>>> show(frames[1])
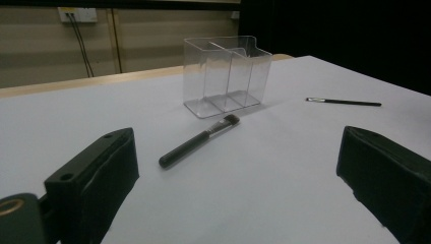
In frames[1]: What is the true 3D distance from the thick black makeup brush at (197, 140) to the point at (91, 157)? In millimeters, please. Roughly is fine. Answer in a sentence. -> The distance of the thick black makeup brush at (197, 140) from the point at (91, 157) is about 198mm.
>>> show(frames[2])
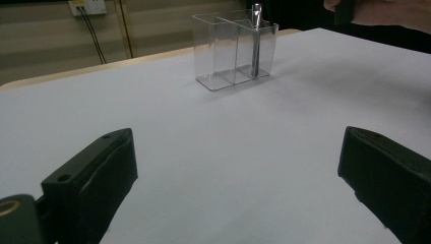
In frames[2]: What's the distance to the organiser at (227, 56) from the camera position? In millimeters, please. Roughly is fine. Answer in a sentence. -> By my estimate, the organiser at (227, 56) is 321mm from the camera.
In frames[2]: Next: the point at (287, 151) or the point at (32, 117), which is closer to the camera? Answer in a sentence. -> Between the point at (32, 117) and the point at (287, 151), the nearer to the camera turns out to be the point at (287, 151).
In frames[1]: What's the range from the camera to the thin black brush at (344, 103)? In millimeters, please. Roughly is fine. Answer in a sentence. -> The camera is separated from the thin black brush at (344, 103) by 412mm.
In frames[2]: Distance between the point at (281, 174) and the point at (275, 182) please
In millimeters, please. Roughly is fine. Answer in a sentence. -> The distance of the point at (281, 174) from the point at (275, 182) is about 13mm.
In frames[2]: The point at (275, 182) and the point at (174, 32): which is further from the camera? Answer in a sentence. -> Between the point at (275, 182) and the point at (174, 32), the object deeper in the scene is the point at (174, 32).
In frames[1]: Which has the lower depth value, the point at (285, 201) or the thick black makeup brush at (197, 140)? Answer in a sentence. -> Measured from the camera, the closer of the point at (285, 201) and the thick black makeup brush at (197, 140) is the point at (285, 201).
